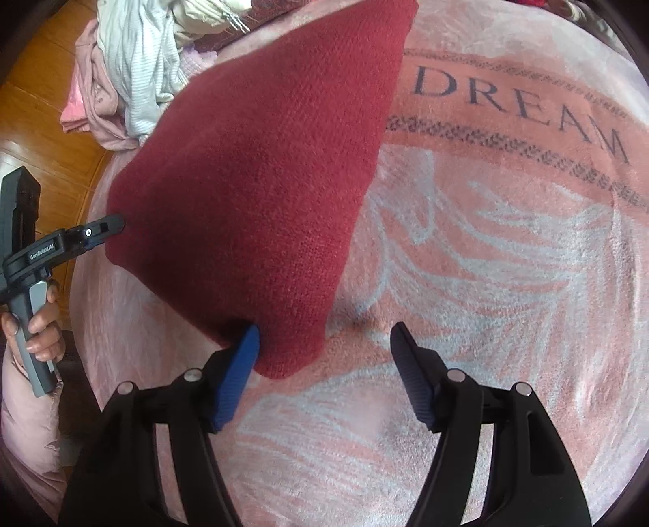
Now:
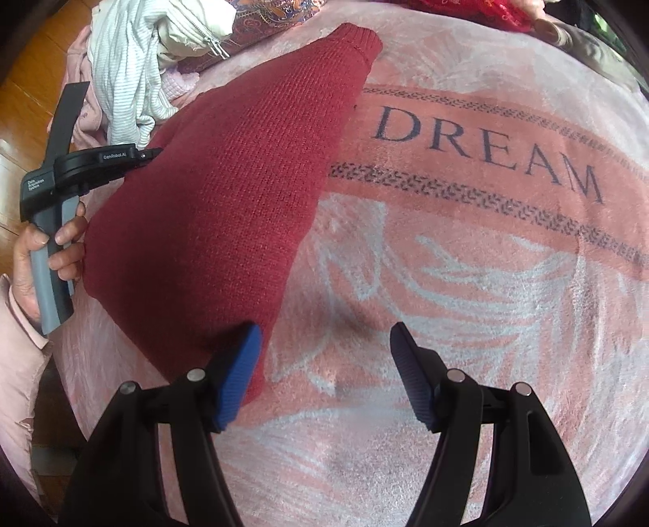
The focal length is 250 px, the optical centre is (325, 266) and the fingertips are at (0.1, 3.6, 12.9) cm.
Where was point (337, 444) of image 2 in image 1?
[392, 406]
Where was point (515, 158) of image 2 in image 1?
[548, 116]
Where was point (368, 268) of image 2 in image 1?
[422, 212]
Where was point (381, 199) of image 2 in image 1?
[427, 147]
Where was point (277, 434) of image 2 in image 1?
[326, 398]
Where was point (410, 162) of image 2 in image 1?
[451, 114]
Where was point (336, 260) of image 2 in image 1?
[388, 206]
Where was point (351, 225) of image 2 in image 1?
[400, 171]
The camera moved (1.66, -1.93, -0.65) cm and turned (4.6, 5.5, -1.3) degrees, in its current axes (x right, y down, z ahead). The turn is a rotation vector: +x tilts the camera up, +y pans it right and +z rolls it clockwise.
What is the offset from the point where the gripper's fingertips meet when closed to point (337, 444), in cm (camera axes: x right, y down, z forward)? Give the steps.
In image 1: (392, 406)
Lens distortion: too large to triangulate
Depth by eye: about 11.9 cm
Right of the camera: about 0.7 cm
Down from the camera: about 10.4 cm
Offset = (right, down, depth) - fingertips = (0.7, 10.4, 11.9) - (0.1, 3.6, 12.9) = (0.6, 6.8, -1.0) cm
Is that point where the fingertips would close? no
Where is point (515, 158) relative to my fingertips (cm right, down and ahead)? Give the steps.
In image 1: (548, 116)
Lens distortion: too large to triangulate
Depth by eye: about 13.1 cm
Right of the camera: about 14.0 cm
Down from the camera: about -8.0 cm
Offset = (right, down, depth) - fingertips = (14.0, -8.0, 13.1) - (0.1, 3.6, 12.9) = (13.9, -11.6, 0.2) cm
Is that point where the fingertips would close? no
